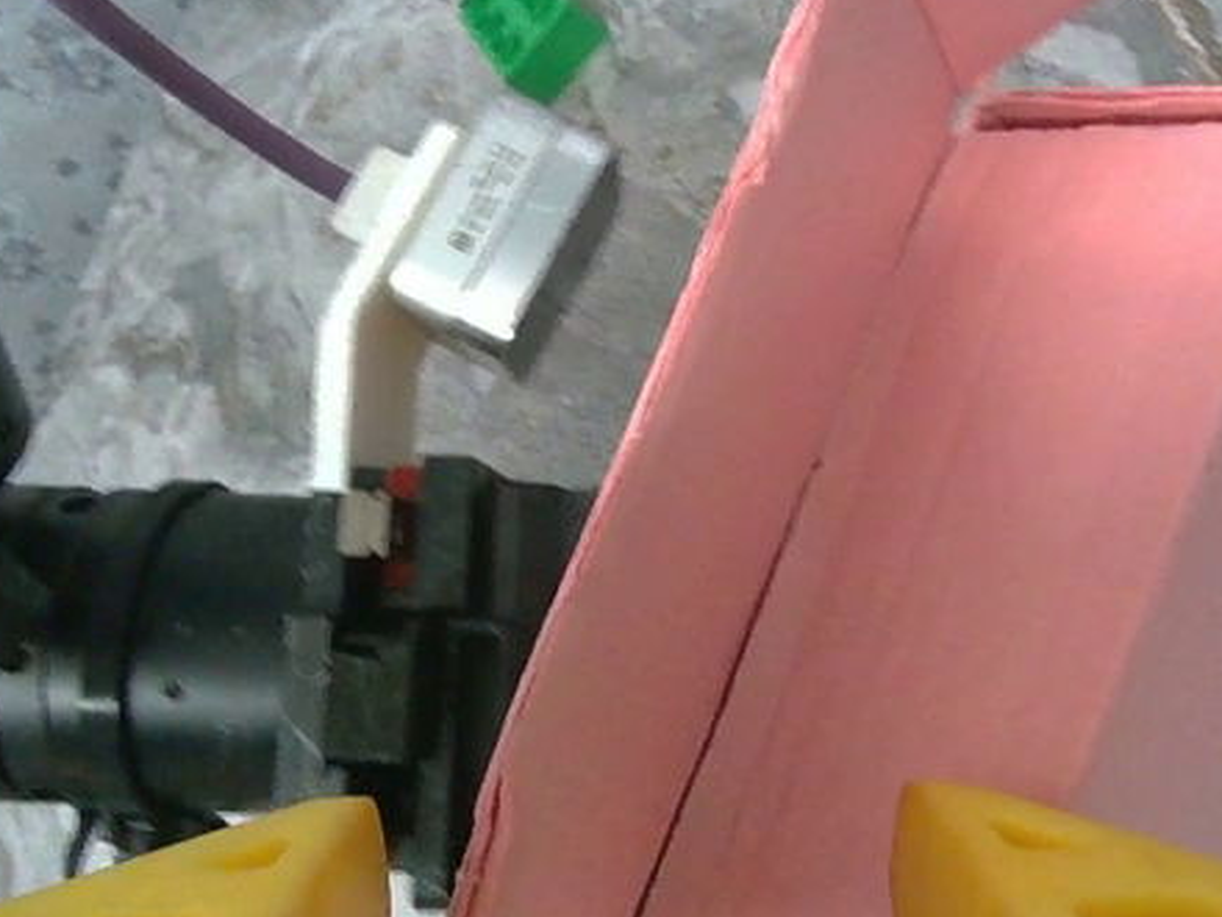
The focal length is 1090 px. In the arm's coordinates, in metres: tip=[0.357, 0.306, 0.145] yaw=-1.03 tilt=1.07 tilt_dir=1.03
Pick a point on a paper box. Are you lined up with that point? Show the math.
Paper box: pixel (987, 515)
Spot straight below the gripper: (1128, 883)
Gap right in the image ≈ 0.028 m, ignoring height (the point only appears left of the landing spot because of the viewpoint)
Gap up in the image ≈ 0.027 m
Image right, in the arm's axes = (cos(yaw), sin(yaw)) = (cos(-1.03), sin(-1.03)) = (0.515, -0.857)
Image up, in the arm's axes = (-sin(yaw), cos(yaw)) = (0.857, 0.515)
Move = gap right × image right + gap up × image up = 0.028 × (0.515, -0.857) + 0.027 × (0.857, 0.515) = (0.038, -0.010) m
Target = tip + move = (0.357, 0.306) + (0.038, -0.010) = (0.395, 0.296) m
Distance to move = √(0.038² + (-0.010)²) = 0.039 m
Lined up (within 0.02 m)? 0.039 ≥ 0.02, so no
